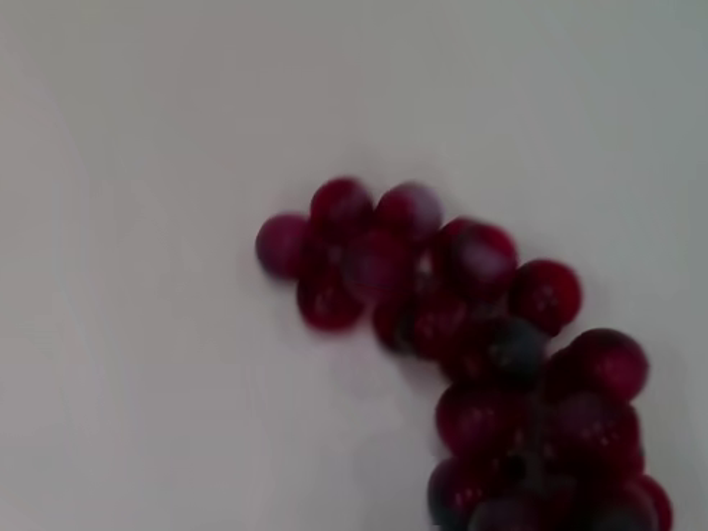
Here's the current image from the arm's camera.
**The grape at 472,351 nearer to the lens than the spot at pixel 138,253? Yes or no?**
Yes

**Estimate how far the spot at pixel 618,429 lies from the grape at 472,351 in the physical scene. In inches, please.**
Approximately 1.4 inches

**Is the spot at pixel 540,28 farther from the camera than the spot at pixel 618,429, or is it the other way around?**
The spot at pixel 540,28

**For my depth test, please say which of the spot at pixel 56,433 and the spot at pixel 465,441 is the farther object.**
The spot at pixel 56,433

